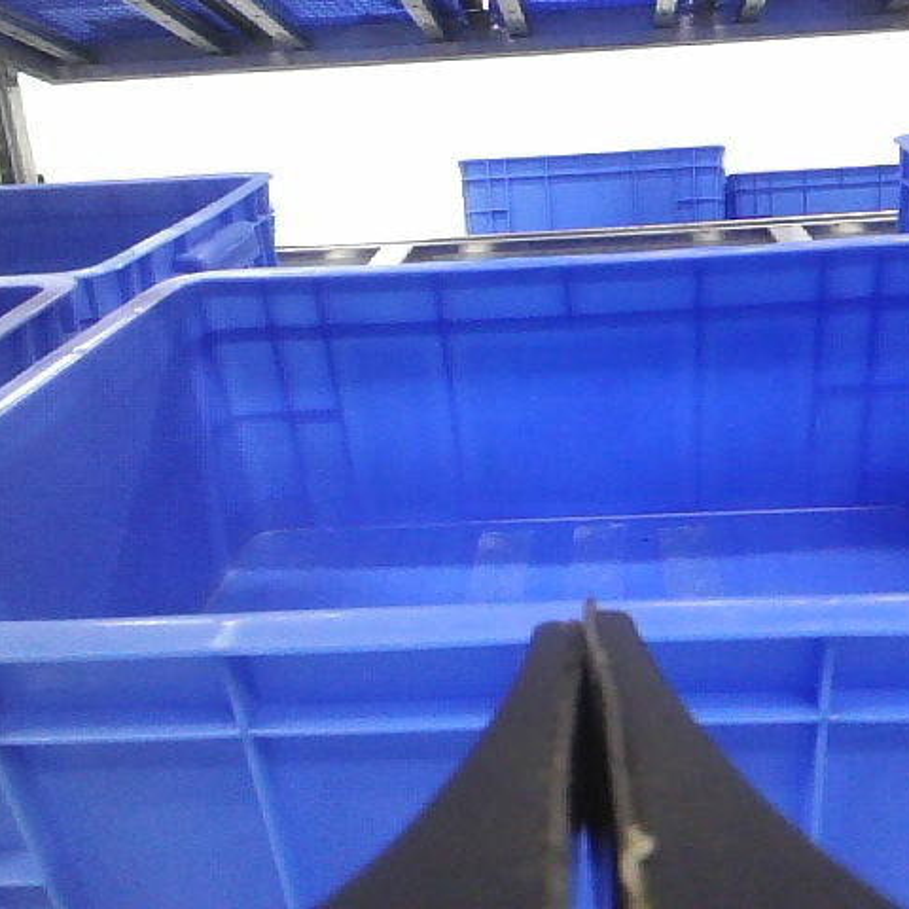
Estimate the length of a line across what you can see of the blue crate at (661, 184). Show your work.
Physical span: about 41.6 cm
Opposite edges: (464, 198), (723, 182)
Apparent span = sqrt((723 - 464)^2 + (198 - 182)^2) = 259 px
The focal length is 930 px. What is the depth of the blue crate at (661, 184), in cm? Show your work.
Depth = focal length * physical span / apparent span = 930 * 41.6 / 259 = 149.4 cm
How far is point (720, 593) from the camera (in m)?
0.484
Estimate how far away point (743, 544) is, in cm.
52.1
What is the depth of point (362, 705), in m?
0.222
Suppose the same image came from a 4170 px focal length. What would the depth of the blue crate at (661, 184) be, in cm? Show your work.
Depth = focal length * physical span / apparent span = 4170 * 41.6 / 259 = 669.8 cm
